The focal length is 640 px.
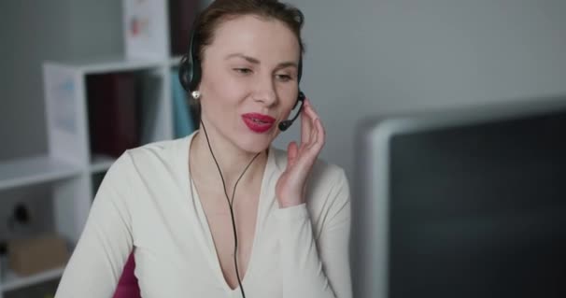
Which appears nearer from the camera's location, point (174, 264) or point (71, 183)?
point (174, 264)

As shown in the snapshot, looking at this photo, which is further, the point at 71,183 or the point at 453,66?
the point at 71,183

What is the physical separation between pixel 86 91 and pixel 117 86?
0.49 feet

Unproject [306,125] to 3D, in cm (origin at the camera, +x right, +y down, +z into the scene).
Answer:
(5, -5, 136)

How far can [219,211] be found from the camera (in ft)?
4.36

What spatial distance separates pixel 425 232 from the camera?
560 mm

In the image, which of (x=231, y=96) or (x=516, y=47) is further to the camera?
(x=516, y=47)

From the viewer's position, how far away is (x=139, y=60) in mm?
2602

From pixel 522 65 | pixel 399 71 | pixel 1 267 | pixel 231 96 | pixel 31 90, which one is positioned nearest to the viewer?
pixel 231 96

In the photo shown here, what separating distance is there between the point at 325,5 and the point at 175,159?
1.11 m

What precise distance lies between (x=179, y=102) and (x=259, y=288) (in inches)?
58.5

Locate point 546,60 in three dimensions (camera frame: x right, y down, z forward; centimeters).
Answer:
(68, -23, 165)

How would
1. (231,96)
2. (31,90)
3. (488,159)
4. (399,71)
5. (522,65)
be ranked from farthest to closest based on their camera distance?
(31,90) > (399,71) > (522,65) > (231,96) > (488,159)

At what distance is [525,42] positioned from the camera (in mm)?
1701

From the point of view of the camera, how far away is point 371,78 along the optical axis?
213 centimetres

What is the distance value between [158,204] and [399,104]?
1.01 m

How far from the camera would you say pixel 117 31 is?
3.16 meters

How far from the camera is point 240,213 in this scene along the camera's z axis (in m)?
1.34

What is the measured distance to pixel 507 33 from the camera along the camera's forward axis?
5.71 feet

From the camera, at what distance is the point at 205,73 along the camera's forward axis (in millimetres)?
1294

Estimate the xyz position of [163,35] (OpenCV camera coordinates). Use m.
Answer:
(-0.47, -0.45, 2.55)

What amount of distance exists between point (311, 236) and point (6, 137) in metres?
2.12

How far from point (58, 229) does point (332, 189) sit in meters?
1.67
